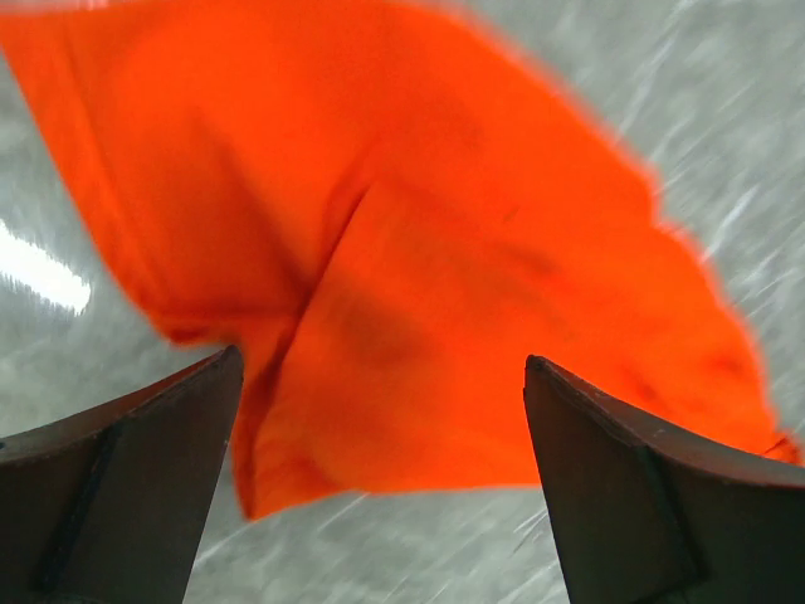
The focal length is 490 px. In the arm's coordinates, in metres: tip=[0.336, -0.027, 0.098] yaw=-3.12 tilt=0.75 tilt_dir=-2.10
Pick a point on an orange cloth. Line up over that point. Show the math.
Orange cloth: at (328, 185)
Spot straight below the gripper: (303, 297)
Offset right in the image ≈ 0.013 m
Offset up in the image ≈ 0.051 m
Image right, in the arm's axes = (cos(yaw), sin(yaw)) = (cos(-3.12), sin(-3.12)) = (-1.000, -0.022)
Image up, in the arm's axes = (-sin(yaw), cos(yaw)) = (0.022, -1.000)
Move = offset right × image right + offset up × image up = 0.013 × (-1.000, -0.022) + 0.051 × (0.022, -1.000) = (-0.012, -0.051) m
Goal = tip + move = (0.336, -0.027) + (-0.012, -0.051) = (0.324, -0.078) m
Distance to move = √((-0.012)² + (-0.051)²) = 0.052 m
Lined up before the move (within 0.02 m)? 0.052 ≥ 0.02, so no
